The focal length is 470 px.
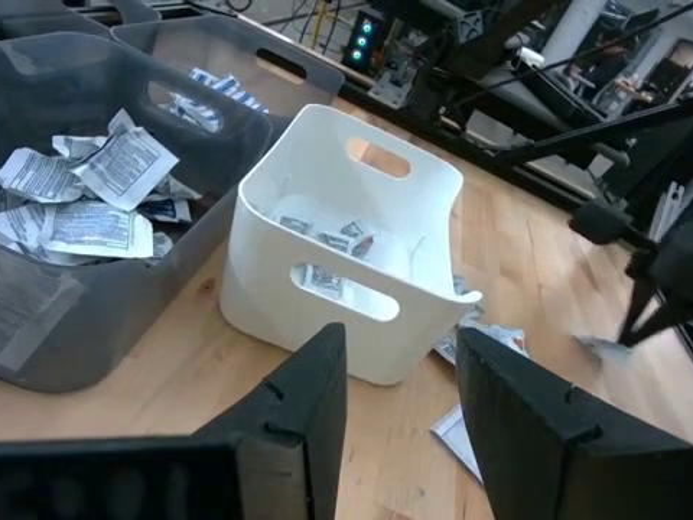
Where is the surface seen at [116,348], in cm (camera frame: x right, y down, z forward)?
(-10.5, 4.1, 21.6)

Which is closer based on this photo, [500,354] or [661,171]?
[500,354]

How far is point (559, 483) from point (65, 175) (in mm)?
270

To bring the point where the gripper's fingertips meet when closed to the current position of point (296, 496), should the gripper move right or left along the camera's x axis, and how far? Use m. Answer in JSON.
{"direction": "left", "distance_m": 0.021}

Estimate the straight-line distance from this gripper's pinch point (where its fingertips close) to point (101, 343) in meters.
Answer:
0.15

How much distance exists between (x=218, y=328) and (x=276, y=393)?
0.21 metres

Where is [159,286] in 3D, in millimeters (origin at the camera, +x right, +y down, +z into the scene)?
(-91, 13, 231)

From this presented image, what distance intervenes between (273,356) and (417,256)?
165 mm

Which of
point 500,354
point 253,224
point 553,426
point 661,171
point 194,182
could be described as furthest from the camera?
point 661,171

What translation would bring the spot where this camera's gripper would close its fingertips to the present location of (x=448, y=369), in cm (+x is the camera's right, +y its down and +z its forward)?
(5.5, 5.4, 20.7)

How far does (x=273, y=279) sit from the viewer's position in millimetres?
240

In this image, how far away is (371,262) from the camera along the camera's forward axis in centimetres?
37.5

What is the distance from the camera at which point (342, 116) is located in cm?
38.1

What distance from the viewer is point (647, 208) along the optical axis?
0.67 m

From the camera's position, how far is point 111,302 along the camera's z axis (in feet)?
0.62

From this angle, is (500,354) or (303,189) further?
(303,189)

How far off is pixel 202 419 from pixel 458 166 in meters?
0.54

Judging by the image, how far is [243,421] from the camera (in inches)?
2.48

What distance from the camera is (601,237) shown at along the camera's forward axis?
0.38m

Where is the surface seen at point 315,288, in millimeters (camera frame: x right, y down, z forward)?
(-20, 19, 313)

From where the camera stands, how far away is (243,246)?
0.24 meters

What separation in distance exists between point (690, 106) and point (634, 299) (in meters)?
0.39

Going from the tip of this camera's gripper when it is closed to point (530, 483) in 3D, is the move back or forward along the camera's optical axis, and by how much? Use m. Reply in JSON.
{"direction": "back", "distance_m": 0.040}

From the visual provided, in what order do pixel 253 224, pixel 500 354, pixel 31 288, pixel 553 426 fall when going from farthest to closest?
pixel 253 224 > pixel 31 288 > pixel 500 354 > pixel 553 426

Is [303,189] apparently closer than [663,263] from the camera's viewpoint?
No

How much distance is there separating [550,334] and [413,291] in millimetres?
235

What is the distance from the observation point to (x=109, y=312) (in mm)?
192
